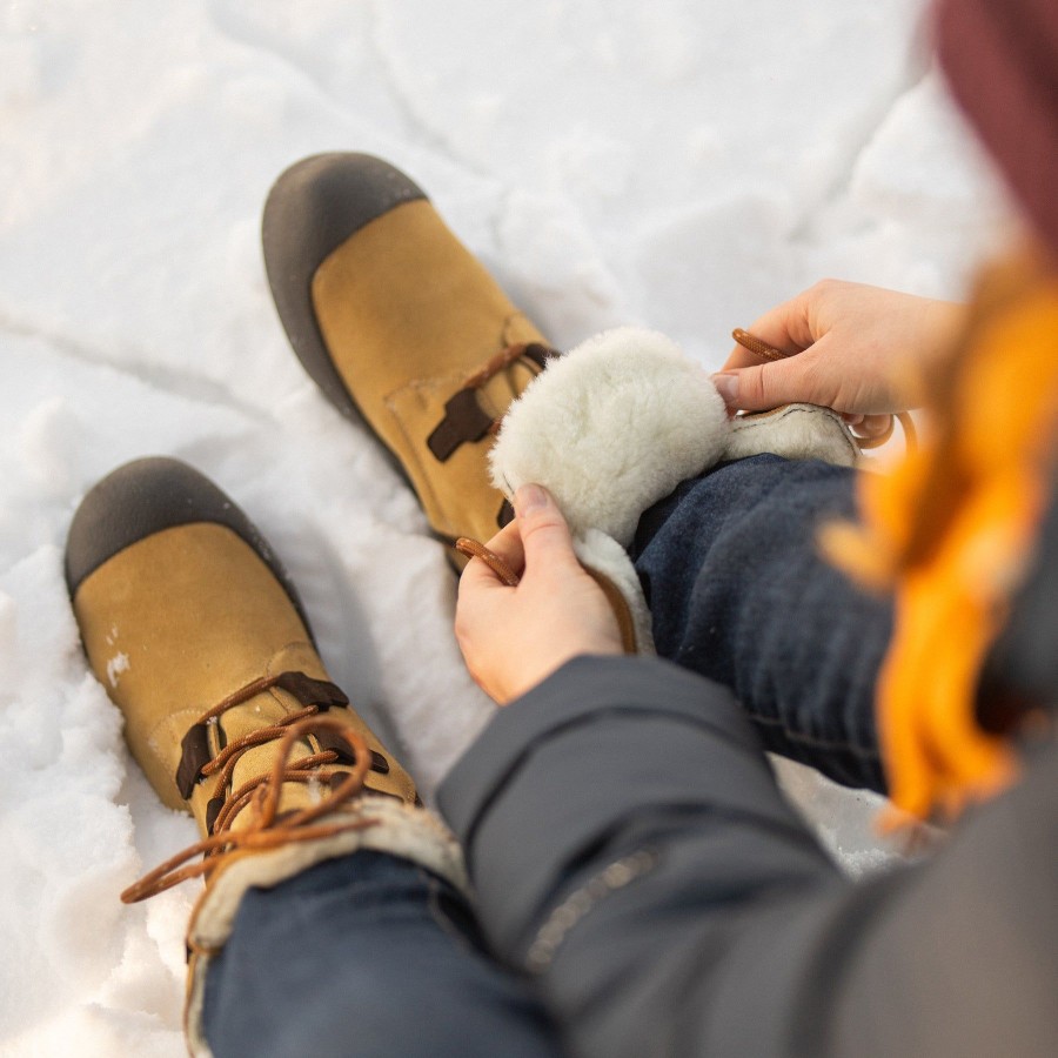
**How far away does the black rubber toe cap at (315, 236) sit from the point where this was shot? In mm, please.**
772 mm

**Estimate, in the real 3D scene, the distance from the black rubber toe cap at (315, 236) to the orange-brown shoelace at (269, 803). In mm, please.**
336 mm

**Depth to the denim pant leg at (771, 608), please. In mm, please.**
527 mm

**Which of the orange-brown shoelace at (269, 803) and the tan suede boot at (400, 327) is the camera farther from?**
the tan suede boot

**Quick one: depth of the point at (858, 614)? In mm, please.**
497 mm

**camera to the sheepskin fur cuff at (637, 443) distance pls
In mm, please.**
593 mm

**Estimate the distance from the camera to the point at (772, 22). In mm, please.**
868 mm

